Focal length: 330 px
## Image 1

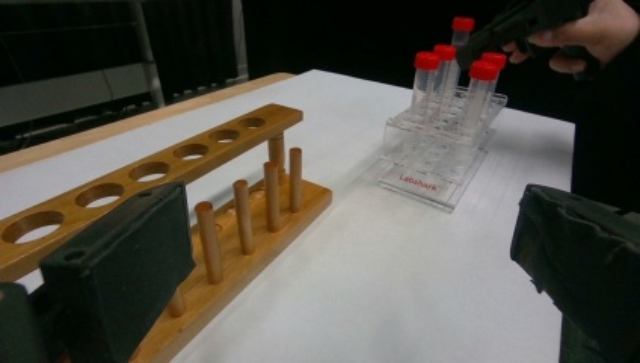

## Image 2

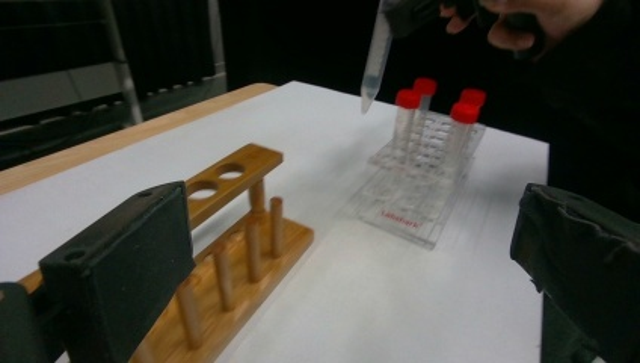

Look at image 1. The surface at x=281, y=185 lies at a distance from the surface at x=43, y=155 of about 33.8 centimeters.
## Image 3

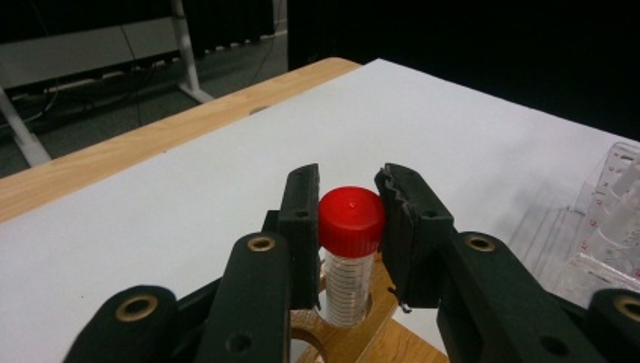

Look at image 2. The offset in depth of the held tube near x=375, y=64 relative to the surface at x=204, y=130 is -21.5 centimeters.
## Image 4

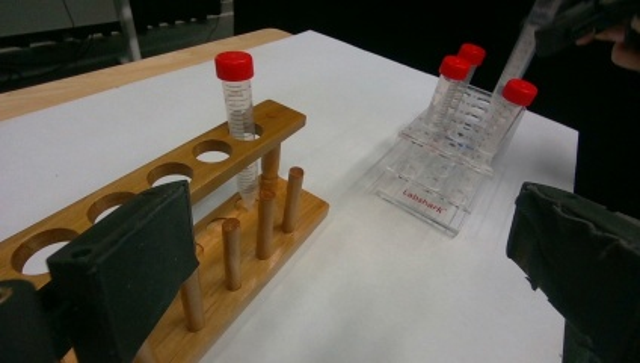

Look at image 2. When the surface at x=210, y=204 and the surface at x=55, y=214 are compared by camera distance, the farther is the surface at x=55, y=214.
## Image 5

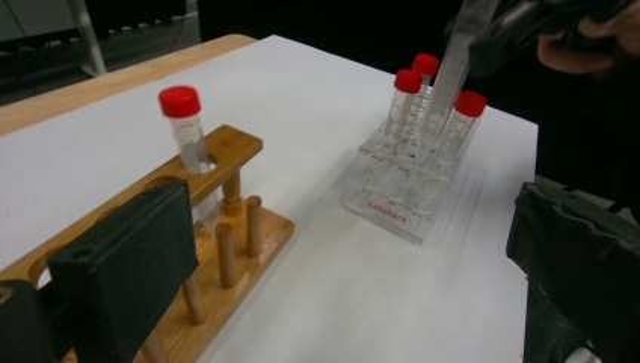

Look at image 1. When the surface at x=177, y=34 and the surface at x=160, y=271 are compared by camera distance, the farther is the surface at x=177, y=34.
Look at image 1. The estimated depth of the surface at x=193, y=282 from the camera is 21.0 centimeters.
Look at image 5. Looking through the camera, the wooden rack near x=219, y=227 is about 18.7 centimeters away.
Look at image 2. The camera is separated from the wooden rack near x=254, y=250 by 23.0 centimeters.
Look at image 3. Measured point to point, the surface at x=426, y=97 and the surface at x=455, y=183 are 18.8 centimeters apart.
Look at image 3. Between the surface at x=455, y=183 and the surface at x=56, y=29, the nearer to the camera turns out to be the surface at x=455, y=183.
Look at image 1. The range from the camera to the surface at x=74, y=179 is 33.7 centimeters.
